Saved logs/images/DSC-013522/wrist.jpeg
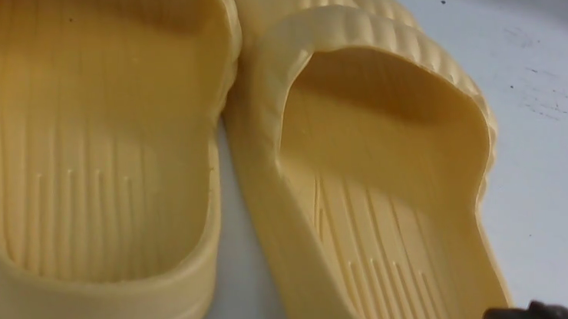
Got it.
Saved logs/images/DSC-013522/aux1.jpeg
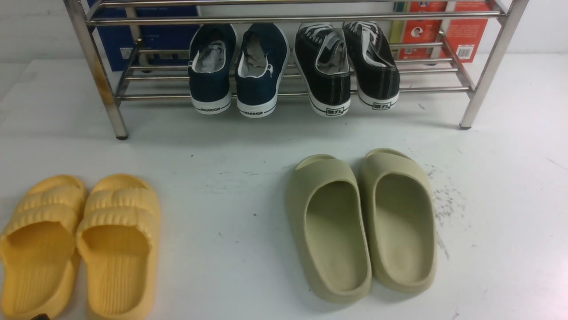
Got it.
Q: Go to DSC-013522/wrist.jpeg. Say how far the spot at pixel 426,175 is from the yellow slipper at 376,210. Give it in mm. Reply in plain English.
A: As the crow flies, the spot at pixel 426,175 to the yellow slipper at 376,210 is 31 millimeters.
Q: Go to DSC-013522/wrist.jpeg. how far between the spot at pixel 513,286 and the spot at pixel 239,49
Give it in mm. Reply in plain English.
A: The 3D distance between the spot at pixel 513,286 and the spot at pixel 239,49 comes to 148 millimeters.
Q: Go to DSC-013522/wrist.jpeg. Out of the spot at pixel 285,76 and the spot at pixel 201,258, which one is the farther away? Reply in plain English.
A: Ranking the spot at pixel 285,76 and the spot at pixel 201,258 by depth, the farther comes out as the spot at pixel 285,76.
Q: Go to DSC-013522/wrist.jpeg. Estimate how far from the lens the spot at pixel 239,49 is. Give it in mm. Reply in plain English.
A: The spot at pixel 239,49 appears at a camera distance of 257 millimeters.
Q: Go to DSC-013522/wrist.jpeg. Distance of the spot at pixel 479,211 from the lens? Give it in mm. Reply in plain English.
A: The spot at pixel 479,211 has a depth from the camera of 273 millimeters.
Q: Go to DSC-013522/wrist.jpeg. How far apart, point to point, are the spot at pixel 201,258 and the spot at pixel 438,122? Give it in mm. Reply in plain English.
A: The real-world distance between the spot at pixel 201,258 and the spot at pixel 438,122 is approximately 126 millimeters.
